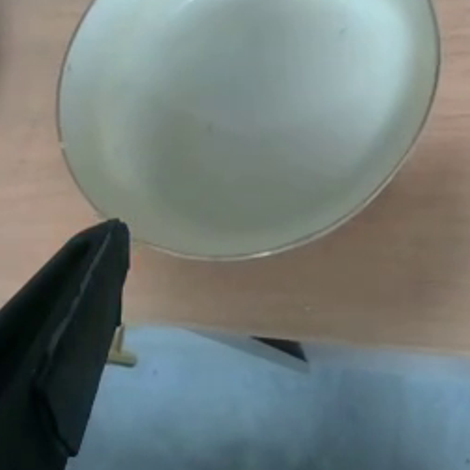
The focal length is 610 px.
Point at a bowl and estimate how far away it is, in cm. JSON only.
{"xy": [250, 68], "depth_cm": 27.0}
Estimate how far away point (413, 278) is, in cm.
22.4
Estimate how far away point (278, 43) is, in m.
0.27
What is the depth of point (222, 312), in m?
0.23
